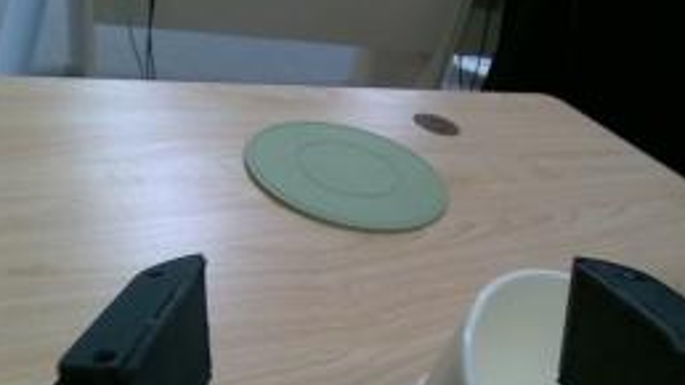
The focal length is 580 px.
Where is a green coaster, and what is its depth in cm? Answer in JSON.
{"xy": [330, 168], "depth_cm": 44.4}
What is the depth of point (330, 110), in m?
0.546
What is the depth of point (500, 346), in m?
0.174
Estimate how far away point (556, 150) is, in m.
0.599
